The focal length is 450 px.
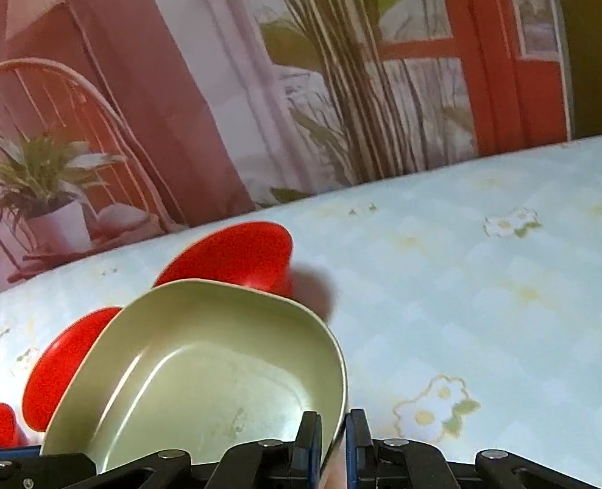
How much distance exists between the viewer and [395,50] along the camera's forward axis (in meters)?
0.422

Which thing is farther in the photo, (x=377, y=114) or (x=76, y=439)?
(x=377, y=114)

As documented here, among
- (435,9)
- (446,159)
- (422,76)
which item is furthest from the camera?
(446,159)

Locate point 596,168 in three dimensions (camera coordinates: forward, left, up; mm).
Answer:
(348, -263, 80)

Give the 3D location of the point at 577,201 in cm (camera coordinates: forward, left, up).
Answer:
(31.8, -22.0, 4.2)

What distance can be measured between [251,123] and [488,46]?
0.268m

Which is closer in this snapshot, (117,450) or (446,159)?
(117,450)

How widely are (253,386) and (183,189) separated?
44.3 cm

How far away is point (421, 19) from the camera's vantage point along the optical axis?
1.298 ft

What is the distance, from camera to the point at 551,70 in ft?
1.284

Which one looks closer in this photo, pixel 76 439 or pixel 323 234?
pixel 76 439

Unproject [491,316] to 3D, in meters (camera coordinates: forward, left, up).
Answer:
(0.255, -0.114, -0.041)

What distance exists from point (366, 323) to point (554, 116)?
322 mm

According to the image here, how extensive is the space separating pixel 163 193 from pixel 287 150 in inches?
7.33

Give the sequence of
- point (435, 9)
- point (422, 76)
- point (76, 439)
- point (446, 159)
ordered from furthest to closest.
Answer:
1. point (446, 159)
2. point (422, 76)
3. point (435, 9)
4. point (76, 439)

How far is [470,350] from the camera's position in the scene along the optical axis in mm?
240

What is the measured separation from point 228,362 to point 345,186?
37.4cm

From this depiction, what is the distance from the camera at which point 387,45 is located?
421mm

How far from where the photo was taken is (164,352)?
20.6 centimetres

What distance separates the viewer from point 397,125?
0.474 metres

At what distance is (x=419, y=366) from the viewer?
246 millimetres

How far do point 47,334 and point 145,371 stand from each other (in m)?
0.329

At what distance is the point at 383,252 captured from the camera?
35.0cm
